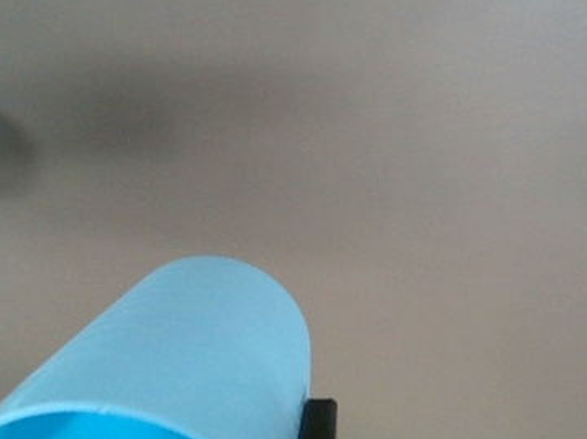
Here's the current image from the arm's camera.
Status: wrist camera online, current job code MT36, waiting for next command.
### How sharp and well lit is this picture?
It is soft and grainy, with dim, uneven light and a blurry shadow across the background.

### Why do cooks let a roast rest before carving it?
Resting helps the meat hold on to its juices when it is cut.

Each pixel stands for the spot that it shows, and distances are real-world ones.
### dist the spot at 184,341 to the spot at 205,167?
about 0.351 m

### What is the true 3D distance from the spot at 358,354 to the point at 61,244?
about 0.265 m

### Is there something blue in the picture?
Yes, there is a light blue rounded object at the lower left.

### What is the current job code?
MT36

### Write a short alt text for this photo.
A rounded, light-coloured object pokes into view in front of a plain, blurry background.

